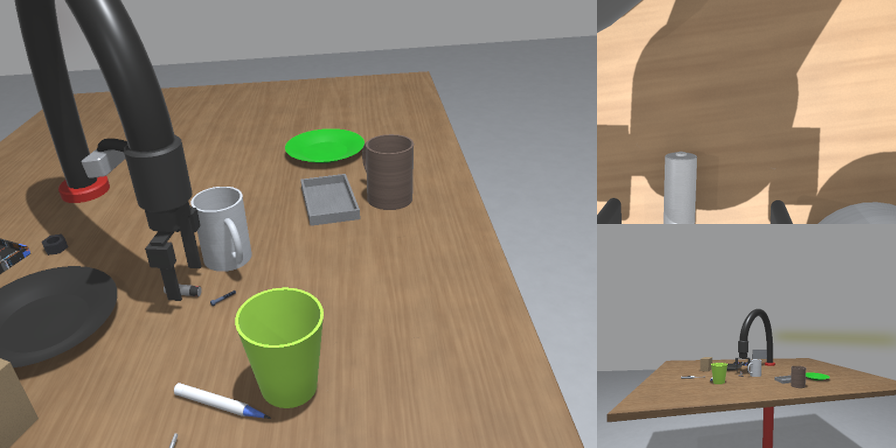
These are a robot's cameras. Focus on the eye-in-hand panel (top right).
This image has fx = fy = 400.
measured depth of the battery located at (x=679, y=209): 17 centimetres.
the point at (x=867, y=79) range from camera: 18 centimetres.
the point at (x=618, y=139) distance from viewpoint: 18 centimetres.
